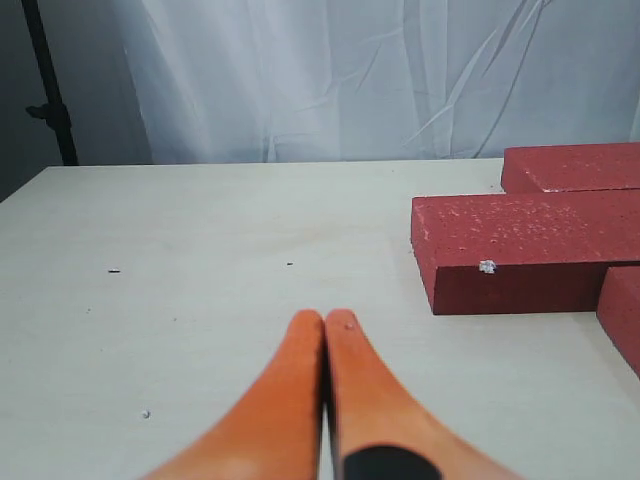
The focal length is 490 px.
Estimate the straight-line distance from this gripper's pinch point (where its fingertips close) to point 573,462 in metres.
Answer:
0.252

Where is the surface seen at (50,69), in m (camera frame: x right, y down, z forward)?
(-0.359, -0.198, 0.666)

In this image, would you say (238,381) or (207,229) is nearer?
(238,381)

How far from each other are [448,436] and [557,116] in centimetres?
70.5

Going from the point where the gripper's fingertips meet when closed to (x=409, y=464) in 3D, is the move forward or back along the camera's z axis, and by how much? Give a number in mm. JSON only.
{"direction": "back", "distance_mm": 60}

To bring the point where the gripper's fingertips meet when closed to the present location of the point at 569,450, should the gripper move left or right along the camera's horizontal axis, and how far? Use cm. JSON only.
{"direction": "right", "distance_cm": 14.8}

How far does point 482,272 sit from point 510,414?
0.106 metres

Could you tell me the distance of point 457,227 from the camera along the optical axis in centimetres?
43.3

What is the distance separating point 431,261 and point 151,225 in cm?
31.7

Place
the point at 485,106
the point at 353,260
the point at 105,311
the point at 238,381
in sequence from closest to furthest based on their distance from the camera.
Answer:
the point at 238,381 → the point at 105,311 → the point at 353,260 → the point at 485,106

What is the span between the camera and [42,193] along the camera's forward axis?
62.8 cm

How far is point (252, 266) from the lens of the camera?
0.474 m

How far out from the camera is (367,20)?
618 mm

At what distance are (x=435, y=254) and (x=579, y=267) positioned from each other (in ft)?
0.355

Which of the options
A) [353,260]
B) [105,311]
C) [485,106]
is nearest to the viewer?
[105,311]

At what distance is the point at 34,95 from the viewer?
0.703 metres

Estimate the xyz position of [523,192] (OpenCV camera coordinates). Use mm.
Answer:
(219, -27, 530)

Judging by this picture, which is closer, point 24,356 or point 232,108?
point 24,356

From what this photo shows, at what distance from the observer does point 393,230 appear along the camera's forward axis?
0.526 metres

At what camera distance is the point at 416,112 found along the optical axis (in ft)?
2.217

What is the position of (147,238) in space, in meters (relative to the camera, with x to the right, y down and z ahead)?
(-0.182, 0.022, 0.525)

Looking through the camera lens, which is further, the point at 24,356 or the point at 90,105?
the point at 90,105

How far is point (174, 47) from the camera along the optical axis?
2.096 feet

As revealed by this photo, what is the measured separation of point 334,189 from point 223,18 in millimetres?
255

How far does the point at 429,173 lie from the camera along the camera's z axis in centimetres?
65.1

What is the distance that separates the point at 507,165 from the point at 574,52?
0.637 ft

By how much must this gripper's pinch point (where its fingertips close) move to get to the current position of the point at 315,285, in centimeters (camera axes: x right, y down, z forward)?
(-0.5, 3.0, 32.7)
